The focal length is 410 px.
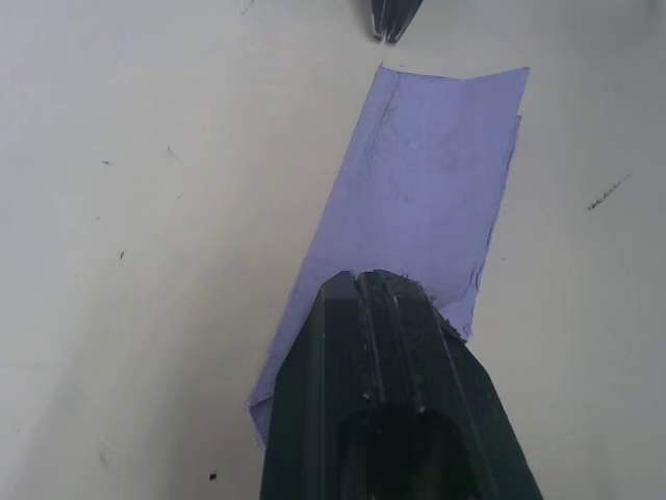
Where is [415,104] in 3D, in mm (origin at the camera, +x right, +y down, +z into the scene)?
(25, -44, 125)

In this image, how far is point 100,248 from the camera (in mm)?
110

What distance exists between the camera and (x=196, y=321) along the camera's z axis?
0.333 ft

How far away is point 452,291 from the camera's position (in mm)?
100

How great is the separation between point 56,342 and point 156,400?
30 millimetres

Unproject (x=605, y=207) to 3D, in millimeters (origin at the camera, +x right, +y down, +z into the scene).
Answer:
(81, -12, 120)

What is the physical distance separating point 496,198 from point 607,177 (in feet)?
0.134

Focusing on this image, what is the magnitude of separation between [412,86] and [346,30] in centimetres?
3.7

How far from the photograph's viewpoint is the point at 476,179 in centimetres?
11.6

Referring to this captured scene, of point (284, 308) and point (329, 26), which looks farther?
point (329, 26)

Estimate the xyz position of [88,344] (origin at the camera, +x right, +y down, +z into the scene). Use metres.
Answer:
(-0.060, 0.023, 0.099)

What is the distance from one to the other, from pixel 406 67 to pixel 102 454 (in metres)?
0.141

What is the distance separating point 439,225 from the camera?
4.28 inches

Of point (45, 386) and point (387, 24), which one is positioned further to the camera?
point (387, 24)

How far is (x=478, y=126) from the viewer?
0.124 m

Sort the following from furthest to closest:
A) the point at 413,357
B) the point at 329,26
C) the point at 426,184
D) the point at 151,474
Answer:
the point at 329,26 → the point at 426,184 → the point at 151,474 → the point at 413,357

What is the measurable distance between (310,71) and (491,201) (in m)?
0.075

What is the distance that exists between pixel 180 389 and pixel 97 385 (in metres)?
0.020

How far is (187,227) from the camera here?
114mm

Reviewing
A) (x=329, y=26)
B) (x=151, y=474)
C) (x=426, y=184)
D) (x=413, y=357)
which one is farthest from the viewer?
(x=329, y=26)

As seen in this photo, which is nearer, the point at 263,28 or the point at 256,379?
the point at 256,379

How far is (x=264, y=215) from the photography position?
4.58 inches

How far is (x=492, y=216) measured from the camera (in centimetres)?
11.1
